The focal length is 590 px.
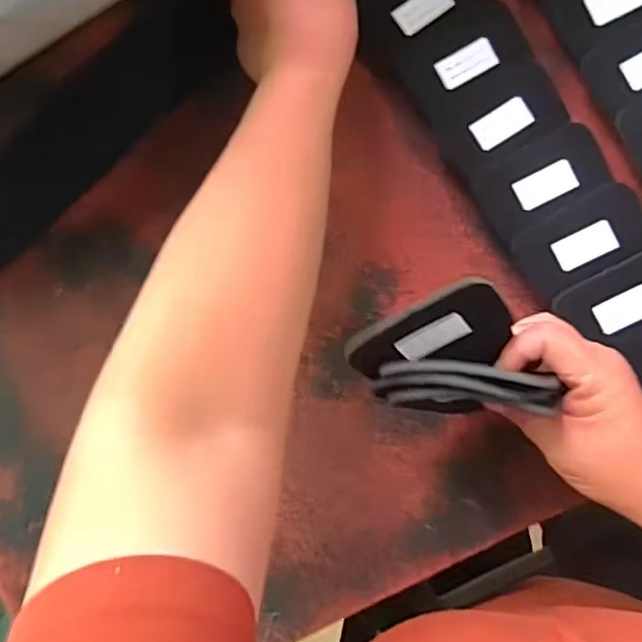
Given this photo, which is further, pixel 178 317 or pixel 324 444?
pixel 324 444

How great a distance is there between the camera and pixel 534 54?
1.245 feet

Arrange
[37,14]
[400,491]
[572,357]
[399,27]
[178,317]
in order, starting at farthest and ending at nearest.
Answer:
1. [400,491]
2. [399,27]
3. [37,14]
4. [572,357]
5. [178,317]

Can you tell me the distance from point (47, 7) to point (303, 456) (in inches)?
13.47

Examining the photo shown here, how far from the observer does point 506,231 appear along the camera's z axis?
399 millimetres

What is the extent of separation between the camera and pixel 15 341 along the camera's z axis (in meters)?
0.509

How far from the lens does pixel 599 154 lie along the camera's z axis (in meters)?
0.377

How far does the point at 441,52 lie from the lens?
39.5 centimetres

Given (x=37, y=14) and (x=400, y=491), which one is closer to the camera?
(x=37, y=14)

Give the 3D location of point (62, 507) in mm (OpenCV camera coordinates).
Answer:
(-102, 73, 264)

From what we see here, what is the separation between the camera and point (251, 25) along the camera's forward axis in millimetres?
381

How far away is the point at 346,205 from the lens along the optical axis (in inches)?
17.21

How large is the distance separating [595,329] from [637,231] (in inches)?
2.85

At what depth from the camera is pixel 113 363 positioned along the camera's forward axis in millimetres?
292

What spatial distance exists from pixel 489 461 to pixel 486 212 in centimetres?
17.9

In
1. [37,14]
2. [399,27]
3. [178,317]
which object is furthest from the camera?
[399,27]

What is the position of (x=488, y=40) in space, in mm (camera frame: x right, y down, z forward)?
(118, -198, 386)

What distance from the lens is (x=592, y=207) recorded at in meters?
0.382

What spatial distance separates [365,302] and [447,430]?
11.1cm

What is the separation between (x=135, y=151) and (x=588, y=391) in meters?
0.372

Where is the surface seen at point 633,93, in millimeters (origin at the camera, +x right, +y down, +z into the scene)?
(215, -156, 368)

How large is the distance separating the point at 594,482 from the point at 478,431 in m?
0.110

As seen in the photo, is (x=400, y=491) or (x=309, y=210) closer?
(x=309, y=210)
